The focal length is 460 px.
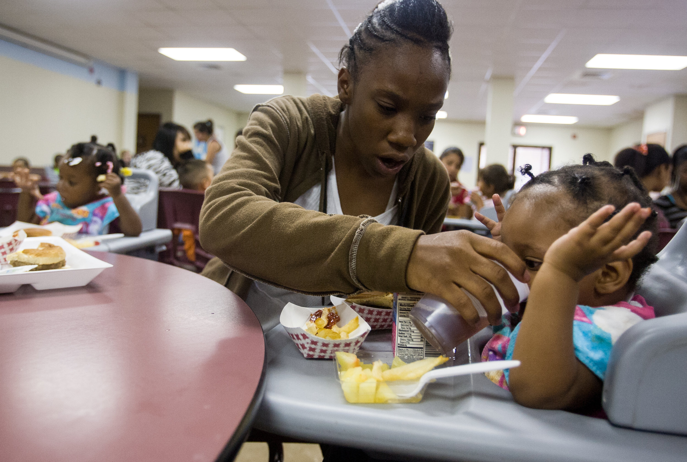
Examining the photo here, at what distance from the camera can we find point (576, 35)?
560cm

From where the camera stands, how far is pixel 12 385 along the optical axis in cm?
46

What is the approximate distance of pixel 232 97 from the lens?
11.6m

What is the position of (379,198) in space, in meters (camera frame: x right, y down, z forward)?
(0.10, -0.09, 1.30)

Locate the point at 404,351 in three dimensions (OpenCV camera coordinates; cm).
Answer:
(9, 18, 68)

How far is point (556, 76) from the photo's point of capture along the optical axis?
25.2ft

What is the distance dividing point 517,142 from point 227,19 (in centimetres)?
1066

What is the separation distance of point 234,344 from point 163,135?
477 centimetres

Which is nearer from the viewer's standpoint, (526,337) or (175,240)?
(526,337)

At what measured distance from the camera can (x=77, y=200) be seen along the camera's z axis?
2.46m

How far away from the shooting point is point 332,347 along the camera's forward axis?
0.66 m

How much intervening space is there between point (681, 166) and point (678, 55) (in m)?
4.68

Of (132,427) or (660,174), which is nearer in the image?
(132,427)

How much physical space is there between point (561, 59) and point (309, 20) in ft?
12.2

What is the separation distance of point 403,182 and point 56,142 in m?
8.58

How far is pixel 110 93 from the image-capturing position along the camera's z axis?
904cm

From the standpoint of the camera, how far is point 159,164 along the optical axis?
4.03m

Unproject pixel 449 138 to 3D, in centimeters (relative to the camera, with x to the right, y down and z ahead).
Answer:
(317, -278, 1368)

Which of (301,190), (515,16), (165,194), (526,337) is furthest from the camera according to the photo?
(515,16)

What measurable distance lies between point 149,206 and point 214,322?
199 centimetres

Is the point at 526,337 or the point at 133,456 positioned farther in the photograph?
the point at 526,337

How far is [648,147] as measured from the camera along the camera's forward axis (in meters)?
3.31

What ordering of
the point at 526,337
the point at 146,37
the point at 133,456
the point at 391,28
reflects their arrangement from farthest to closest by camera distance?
1. the point at 146,37
2. the point at 391,28
3. the point at 526,337
4. the point at 133,456
